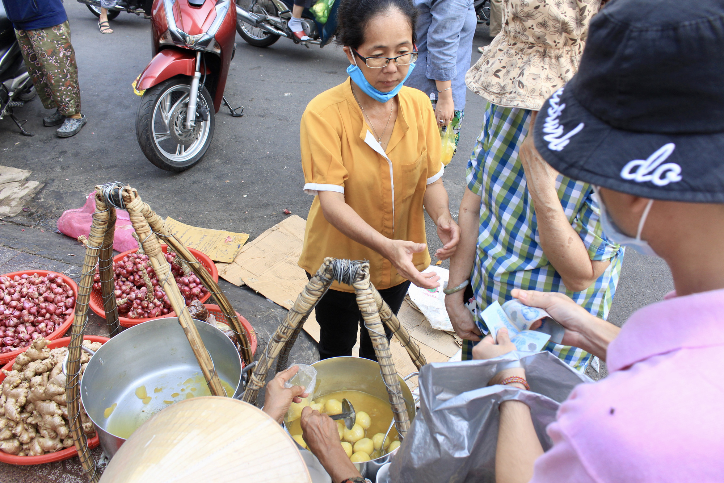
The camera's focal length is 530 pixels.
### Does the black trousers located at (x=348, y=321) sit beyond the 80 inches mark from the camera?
No

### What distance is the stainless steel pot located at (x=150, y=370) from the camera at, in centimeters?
~142.5 centimeters

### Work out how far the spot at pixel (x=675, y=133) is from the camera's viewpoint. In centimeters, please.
~58.5 centimeters

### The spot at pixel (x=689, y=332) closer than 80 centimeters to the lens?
Yes

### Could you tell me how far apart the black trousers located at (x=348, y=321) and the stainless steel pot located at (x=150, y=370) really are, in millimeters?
~548 millimeters

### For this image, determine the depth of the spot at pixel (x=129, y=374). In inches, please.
~54.4 inches

